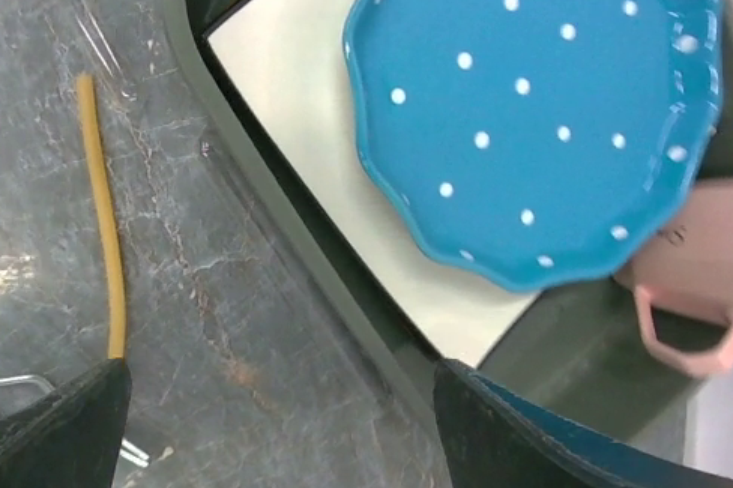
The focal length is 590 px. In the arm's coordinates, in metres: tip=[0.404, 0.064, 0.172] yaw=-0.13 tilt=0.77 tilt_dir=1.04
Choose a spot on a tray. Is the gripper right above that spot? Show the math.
Tray: pixel (535, 80)
Where the gripper would land: (171, 293)
Gap right in the image ≈ 0.169 m
Gap up in the image ≈ 0.102 m
Image right, in the arm's axes = (cos(yaw), sin(yaw)) = (cos(-0.13), sin(-0.13)) = (0.992, -0.130)
Image up, in the arm's axes = (-sin(yaw), cos(yaw)) = (0.130, 0.992)
Move = gap right × image right + gap up × image up = 0.169 × (0.992, -0.130) + 0.102 × (0.130, 0.992) = (0.181, 0.079) m
Target = tip + move = (0.404, 0.064) + (0.181, 0.079) = (0.585, 0.143) m
Distance to move = √(0.181² + 0.079²) = 0.197 m
Lined up (within 0.02 m)? 0.197 ≥ 0.02, so no
